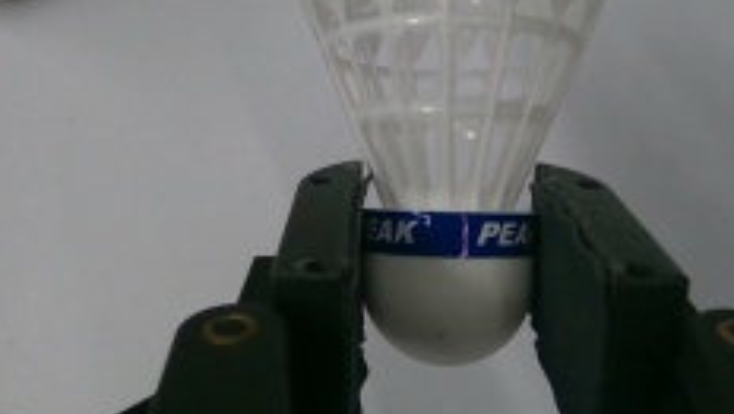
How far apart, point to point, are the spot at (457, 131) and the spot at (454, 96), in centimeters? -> 0.4
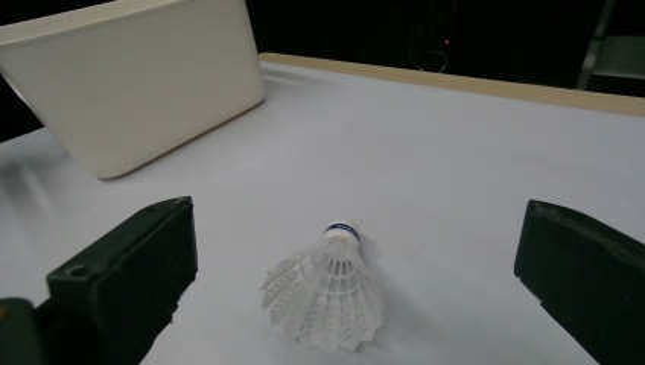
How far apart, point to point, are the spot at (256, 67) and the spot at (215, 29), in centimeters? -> 7.3
